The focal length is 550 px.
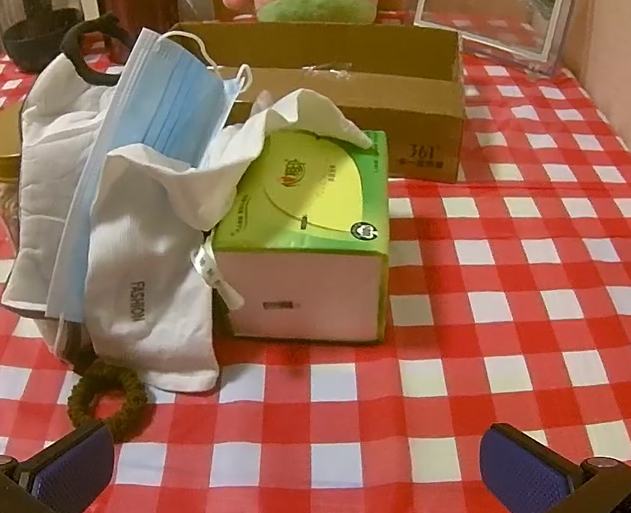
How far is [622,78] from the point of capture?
0.537 meters

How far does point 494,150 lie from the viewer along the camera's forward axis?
517 millimetres

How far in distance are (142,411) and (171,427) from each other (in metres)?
0.022

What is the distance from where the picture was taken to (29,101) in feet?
0.967

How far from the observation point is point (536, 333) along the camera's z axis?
352mm

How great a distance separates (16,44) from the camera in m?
0.678

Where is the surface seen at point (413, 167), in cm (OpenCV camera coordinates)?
(8.4, -7.7, 47.3)

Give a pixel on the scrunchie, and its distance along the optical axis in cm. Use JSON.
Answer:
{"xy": [108, 401], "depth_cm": 32.3}

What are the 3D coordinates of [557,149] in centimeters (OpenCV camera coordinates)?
(24.1, -10.9, 51.7)

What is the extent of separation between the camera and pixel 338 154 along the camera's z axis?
0.361 meters

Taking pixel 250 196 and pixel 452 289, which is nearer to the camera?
pixel 250 196

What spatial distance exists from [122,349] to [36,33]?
23.52 inches

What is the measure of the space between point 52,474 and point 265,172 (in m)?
0.273

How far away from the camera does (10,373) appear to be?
34.1 centimetres

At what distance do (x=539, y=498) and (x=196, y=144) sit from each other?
296 millimetres

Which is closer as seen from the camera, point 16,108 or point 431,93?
point 16,108

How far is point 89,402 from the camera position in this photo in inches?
12.55
